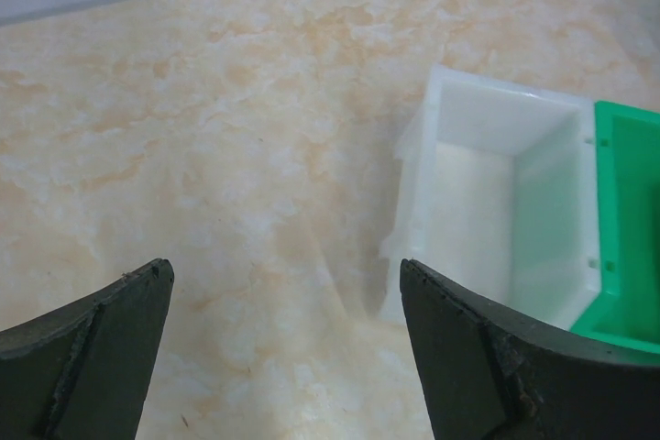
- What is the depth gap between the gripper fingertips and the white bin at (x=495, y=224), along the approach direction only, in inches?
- About 5.1 inches.
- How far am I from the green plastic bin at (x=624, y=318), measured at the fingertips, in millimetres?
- About 320 millimetres.
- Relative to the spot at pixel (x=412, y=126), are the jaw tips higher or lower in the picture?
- Lower.
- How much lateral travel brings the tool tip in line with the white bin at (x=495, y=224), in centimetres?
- Right 17.7 centimetres.
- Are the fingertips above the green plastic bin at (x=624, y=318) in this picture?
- Yes.
